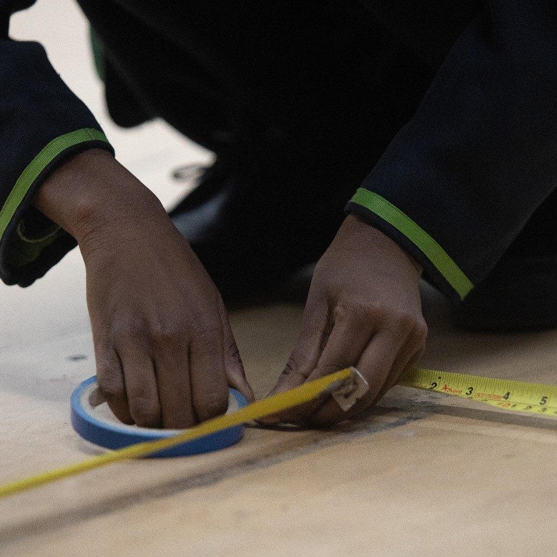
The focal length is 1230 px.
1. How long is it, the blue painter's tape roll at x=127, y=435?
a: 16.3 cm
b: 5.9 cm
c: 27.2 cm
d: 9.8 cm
d
